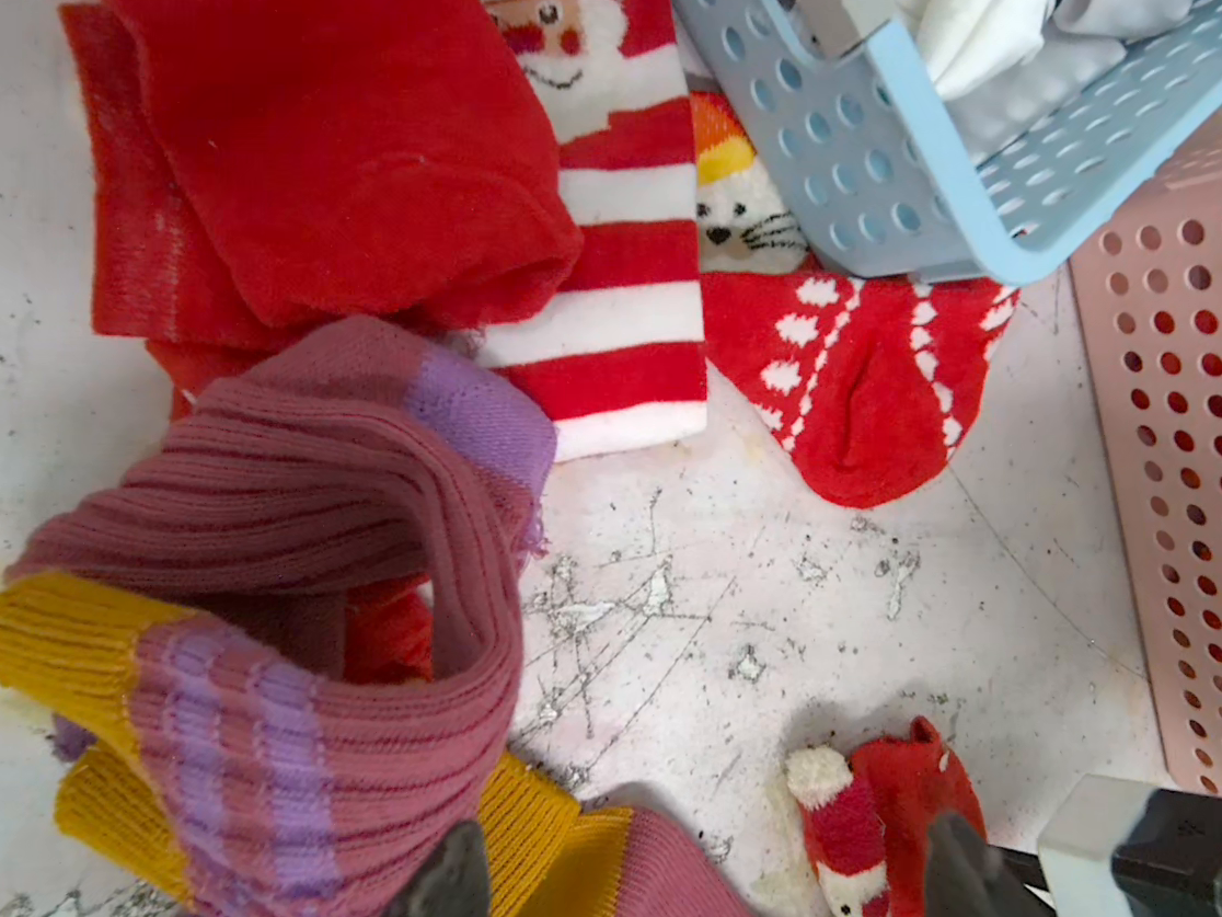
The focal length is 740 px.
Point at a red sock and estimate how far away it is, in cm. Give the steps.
Location: (857, 358)
Edges: (847, 506), (859, 279)
Size in pixels = √((859 − 847)² + (506 − 279)²) = 227 px
True size ≈ 7.3 cm
Depth = focal length × true size ÷ size in pixels = 740 × 7.3 ÷ 227 = 23.8 cm
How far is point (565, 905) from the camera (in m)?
0.219
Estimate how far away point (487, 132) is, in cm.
16.7
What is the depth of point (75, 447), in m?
0.174
